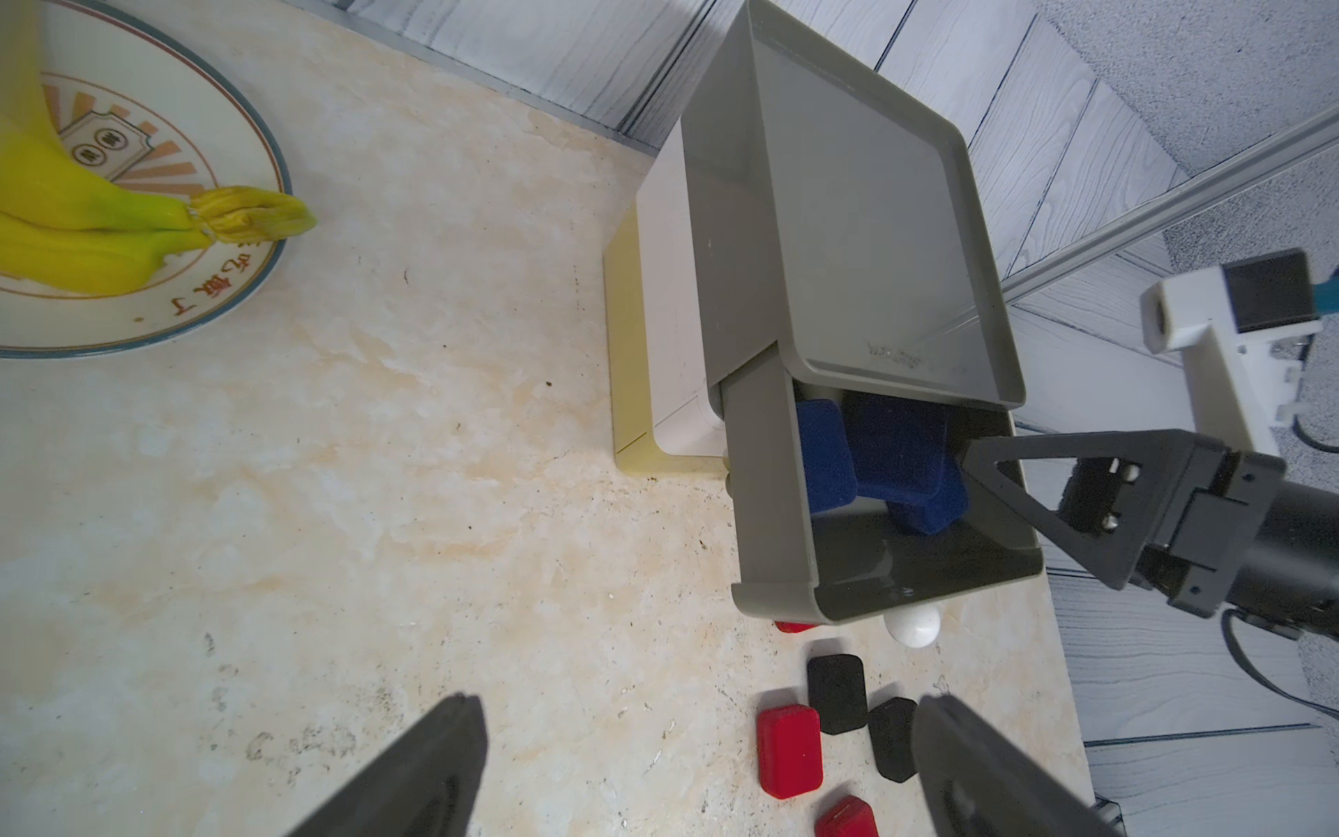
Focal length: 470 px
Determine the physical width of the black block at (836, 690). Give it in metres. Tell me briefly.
Looks like 0.054 m.

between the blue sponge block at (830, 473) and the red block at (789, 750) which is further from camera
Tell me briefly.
The red block is farther.

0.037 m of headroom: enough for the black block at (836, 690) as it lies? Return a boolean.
true

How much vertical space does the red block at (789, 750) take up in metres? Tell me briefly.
I'd say 0.024 m.

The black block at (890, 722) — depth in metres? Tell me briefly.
Around 0.440 m.

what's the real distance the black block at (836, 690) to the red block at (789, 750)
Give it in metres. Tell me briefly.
Somewhere around 0.069 m.

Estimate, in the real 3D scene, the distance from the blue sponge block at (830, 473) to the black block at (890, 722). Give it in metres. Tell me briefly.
Best guess: 0.317 m.

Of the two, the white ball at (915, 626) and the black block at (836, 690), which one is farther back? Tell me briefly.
The black block, by depth.

